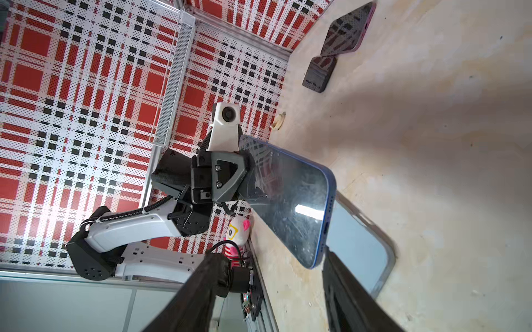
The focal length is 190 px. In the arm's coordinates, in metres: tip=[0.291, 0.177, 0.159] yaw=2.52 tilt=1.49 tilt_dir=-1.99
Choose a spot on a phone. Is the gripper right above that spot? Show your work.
Phone: pixel (287, 187)
Spot straight below the gripper: (459, 303)
Error right in the picture ~ -0.003 m
Error up in the picture ~ 0.061 m
Picture right, in the arm's axes = (cos(yaw), sin(yaw)) = (cos(2.52), sin(2.52)) = (-0.813, 0.582)
Picture up, in the arm's axes = (-sin(yaw), cos(yaw)) = (-0.582, -0.813)
Move = error right * picture right + error up * picture up = -0.003 * (-0.813, 0.582) + 0.061 * (-0.582, -0.813) = (-0.033, -0.051) m
Goal = tip + move = (0.291, 0.177) + (-0.033, -0.051) = (0.258, 0.126) m
Distance to move = sqrt((-0.033)**2 + (-0.051)**2) = 0.061 m
Lined up (within 0.02 m)? 0.061 >= 0.02, so no
